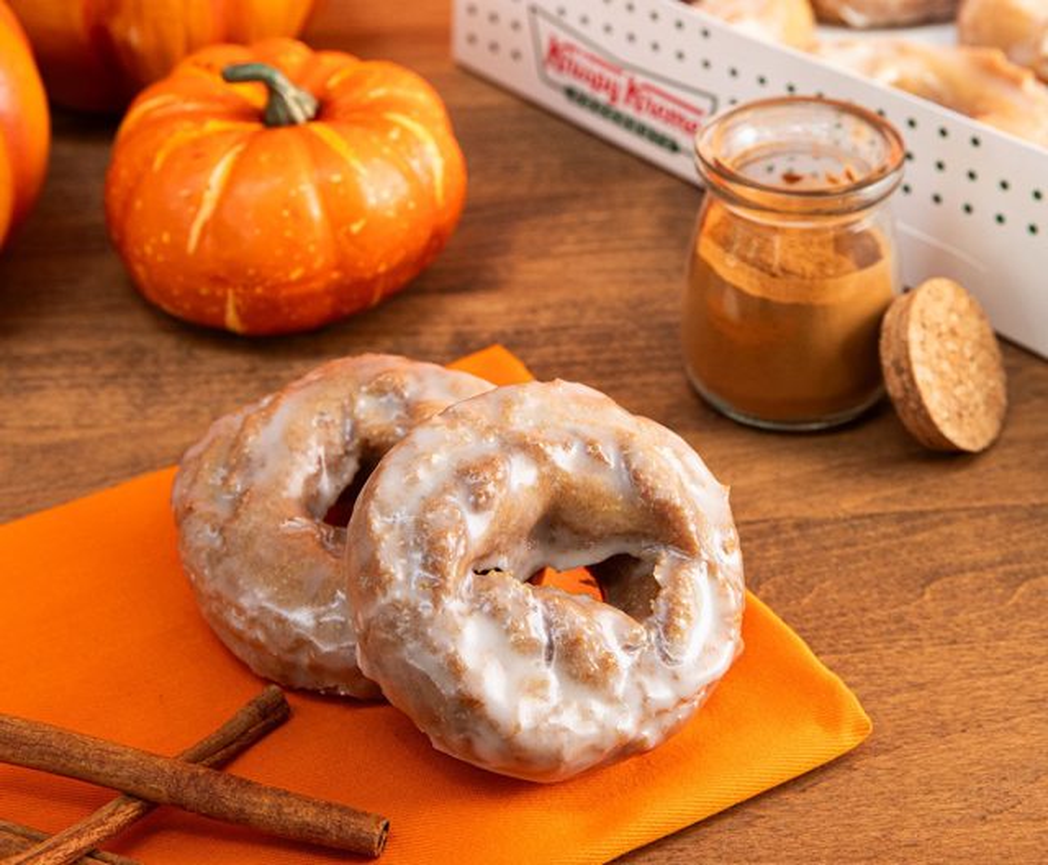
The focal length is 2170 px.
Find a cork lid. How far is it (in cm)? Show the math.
Pixel: (944, 367)
Edges: (921, 285), (968, 451)
Size in the image = √((968 − 921)² + (451 − 285)²) = 173 px
True size ≈ 4.0 cm
Distance from the camera = focal length × true size ÷ size in the image = 2170 × 4.0 ÷ 173 = 50.2 cm
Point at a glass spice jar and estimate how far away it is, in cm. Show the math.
Pixel: (791, 261)
Edges: (778, 428), (804, 97)
Size in the image = √((804 − 778)² + (428 − 97)²) = 332 px
True size ≈ 7.7 cm
Distance from the camera = focal length × true size ÷ size in the image = 2170 × 7.7 ÷ 332 = 50.3 cm
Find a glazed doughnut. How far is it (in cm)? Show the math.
Pixel: (516, 628)
Edges: (359, 500), (729, 664)
Size in the image = √((729 − 359)² + (664 − 500)²) = 405 px
True size ≈ 7.7 cm
Distance from the camera = focal length × true size ÷ size in the image = 2170 × 7.7 ÷ 405 = 41.3 cm
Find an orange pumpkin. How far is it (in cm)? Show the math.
Pixel: (282, 187)
Edges: (108, 210), (462, 161)
Size in the image = √((462 − 108)² + (210 − 161)²) = 357 px
True size ≈ 8.8 cm
Distance from the camera = focal length × true size ÷ size in the image = 2170 × 8.8 ÷ 357 = 53.5 cm
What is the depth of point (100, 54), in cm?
61.5
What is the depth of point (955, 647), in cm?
46.6
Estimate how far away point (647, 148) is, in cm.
63.0
